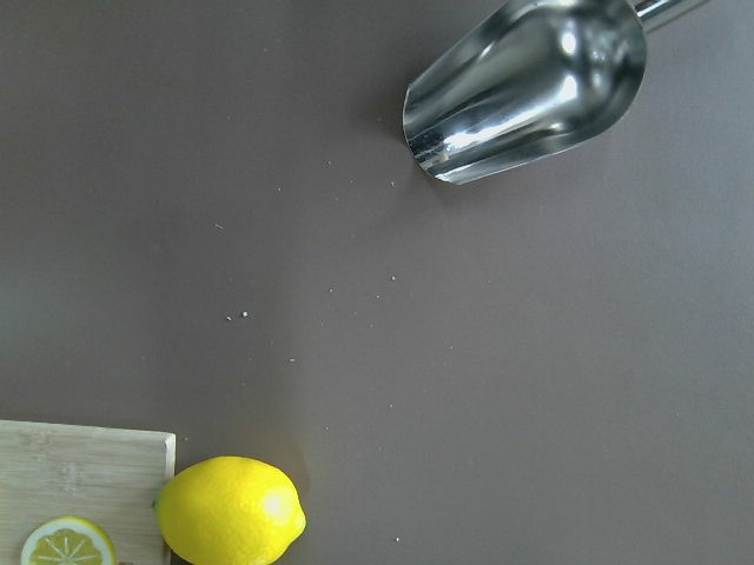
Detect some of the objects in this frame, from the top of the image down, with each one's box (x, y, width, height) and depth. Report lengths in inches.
1. metal scoop: [403, 0, 303, 184], 13.1 in
2. wooden cutting board: [0, 420, 176, 145], 14.3 in
3. yellow lemon: [154, 456, 151, 109], 12.6 in

